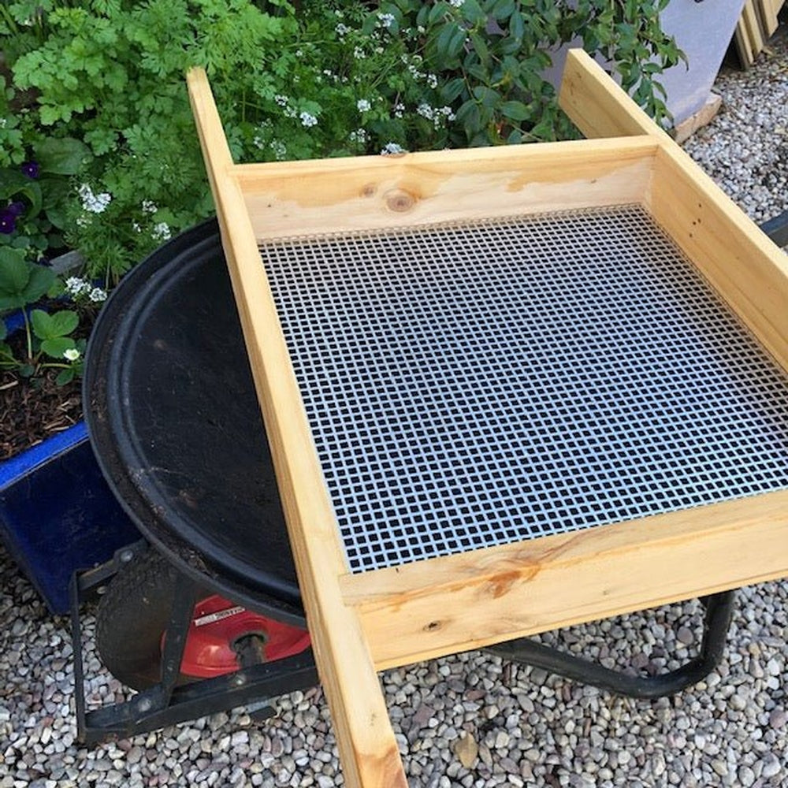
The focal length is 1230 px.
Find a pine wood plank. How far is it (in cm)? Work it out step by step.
Position in the image: (441, 187)
Edge pixels: (246, 199), (649, 168)
Size in the image = √((649 − 246)² + (199 − 168)²) = 404 px
True size ≈ 56.1 cm
Depth = focal length × true size / size in the image = 1230 × 56.1 / 404 = 170.8 cm
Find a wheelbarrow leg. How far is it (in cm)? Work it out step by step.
Position in the image: (626, 681)
Edge pixels: (489, 650), (723, 648)
Size in the image = √((723 − 489)² + (650 − 648)²) = 234 px
True size ≈ 35.0 cm
Depth = focal length × true size / size in the image = 1230 × 35.0 / 234 = 184.0 cm
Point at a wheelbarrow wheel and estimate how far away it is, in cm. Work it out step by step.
Position in the image: (205, 630)
Edge pixels: (96, 614), (307, 647)
Size in the image = √((307 − 96)² + (647 − 614)²) = 214 px
True size ≈ 32.3 cm
Depth = focal length × true size / size in the image = 1230 × 32.3 / 214 = 185.6 cm
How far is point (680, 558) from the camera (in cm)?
132.8
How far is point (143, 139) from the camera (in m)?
1.973
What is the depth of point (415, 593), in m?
1.256
